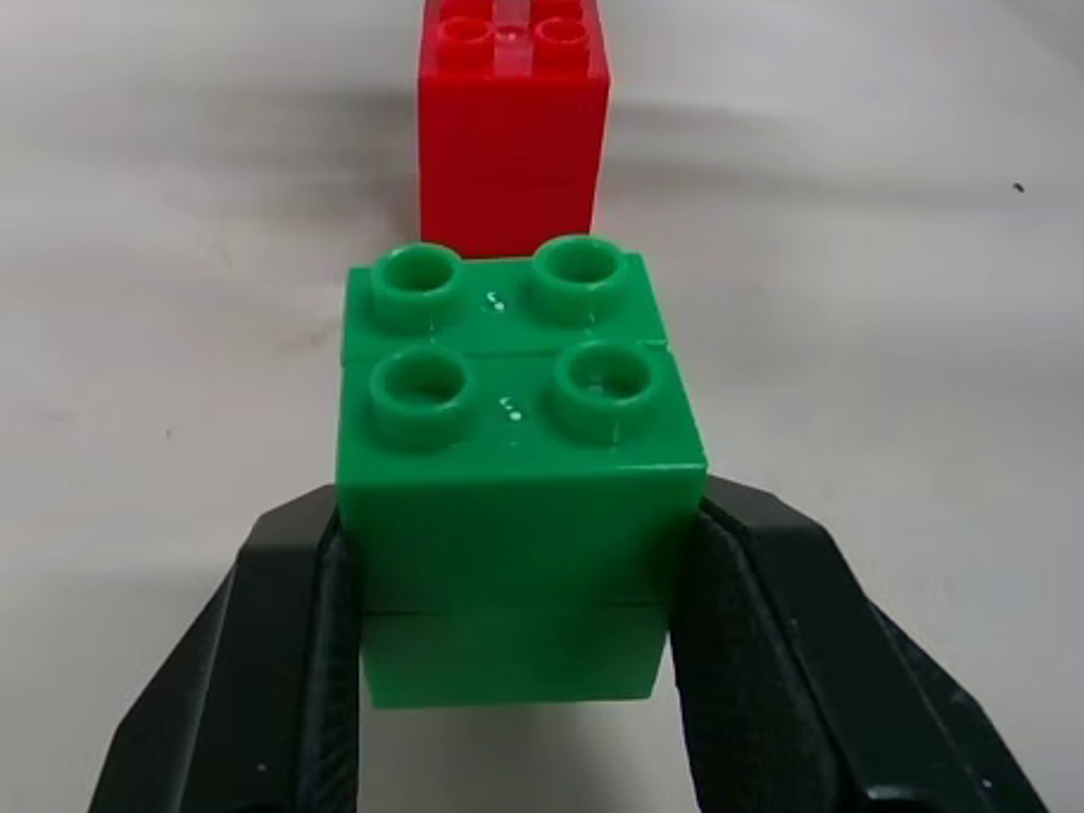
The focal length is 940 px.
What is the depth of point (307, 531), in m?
0.083
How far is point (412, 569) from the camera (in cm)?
8.7
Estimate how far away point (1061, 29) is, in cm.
23.9
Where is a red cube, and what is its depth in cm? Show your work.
Position in the image: (512, 108)
Edge pixels: (417, 118), (607, 118)
Size in the image = 607 - 417 = 190 px
Actual size ≈ 3.2 cm
Depth = focal length * actual size / size in the image = 940 * 3.2 / 190 = 15.8 cm
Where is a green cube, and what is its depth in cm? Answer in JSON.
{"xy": [517, 459], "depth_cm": 8.1}
